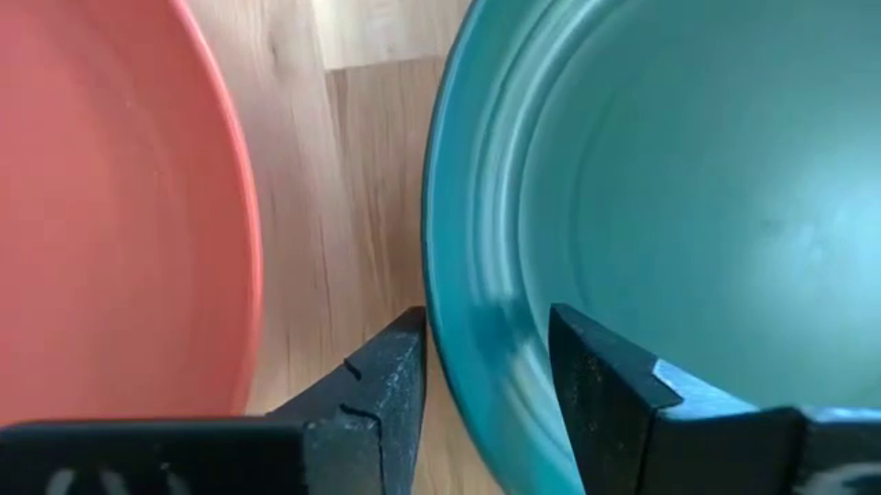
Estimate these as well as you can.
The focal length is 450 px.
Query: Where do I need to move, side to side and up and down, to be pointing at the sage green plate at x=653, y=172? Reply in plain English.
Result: To line the gripper up with the sage green plate at x=653, y=172, it should move 44 mm right and 33 mm up.
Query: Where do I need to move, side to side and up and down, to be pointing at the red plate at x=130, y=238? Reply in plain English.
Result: To line the gripper up with the red plate at x=130, y=238, it should move 85 mm left and 22 mm up.
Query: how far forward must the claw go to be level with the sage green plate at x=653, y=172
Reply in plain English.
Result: The axial distance from the jaws to the sage green plate at x=653, y=172 is 22 mm.
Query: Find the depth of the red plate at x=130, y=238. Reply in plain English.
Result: The camera sees the red plate at x=130, y=238 at a depth of 103 mm.
